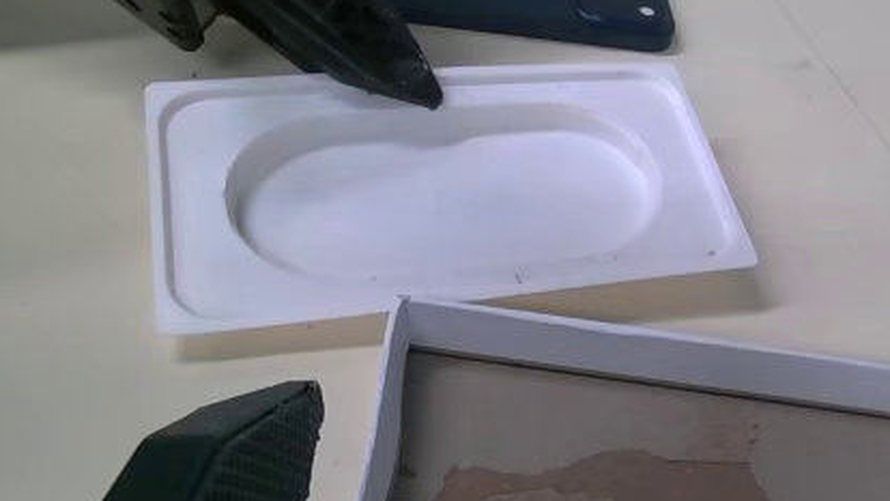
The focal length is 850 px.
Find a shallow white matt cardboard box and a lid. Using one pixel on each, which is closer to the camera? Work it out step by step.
Shallow white matt cardboard box: at (478, 332), depth ≈ 23.5 cm
Lid: at (312, 201), depth ≈ 26.6 cm
Depths: 23.5 < 26.6
Closer: shallow white matt cardboard box
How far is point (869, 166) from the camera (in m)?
0.32
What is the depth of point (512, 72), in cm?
30.2
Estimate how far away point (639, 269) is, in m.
0.26
